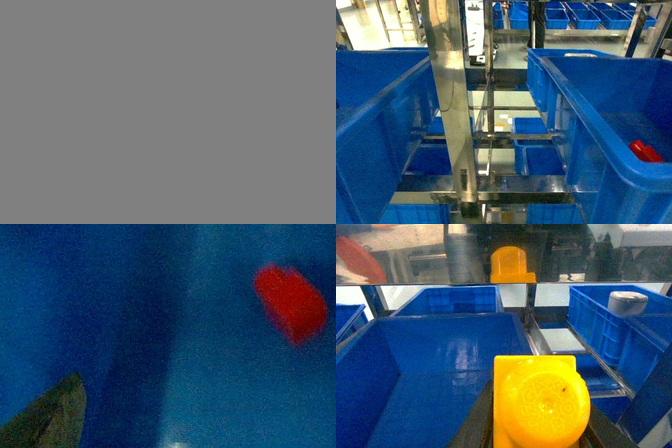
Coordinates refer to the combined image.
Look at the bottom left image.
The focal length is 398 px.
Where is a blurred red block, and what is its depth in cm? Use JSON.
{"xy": [290, 302], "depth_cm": 28.8}
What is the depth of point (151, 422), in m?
0.305
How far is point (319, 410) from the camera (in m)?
0.268
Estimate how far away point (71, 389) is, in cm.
8.8
